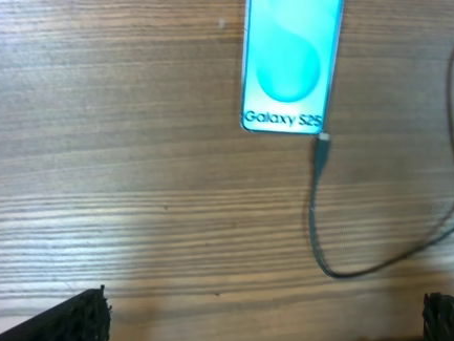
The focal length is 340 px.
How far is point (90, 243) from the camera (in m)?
0.310
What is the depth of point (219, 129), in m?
0.285
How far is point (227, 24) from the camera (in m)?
0.254
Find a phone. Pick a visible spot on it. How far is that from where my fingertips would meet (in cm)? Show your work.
Where the fingertips would meet: pixel (269, 310), depth ≈ 9.5 cm
Phone: pixel (292, 26), depth ≈ 25.2 cm
Forward = object depth − fingertip depth = 25.2 − 9.5 = 15.7 cm
Right of the fingertips ≈ 1.5 cm
Down from the fingertips ≈ -15.5 cm
Distance = √(forward² + right² + down²) = √(15.7² + 1.5² + (-15.5)²) = 22.1 cm
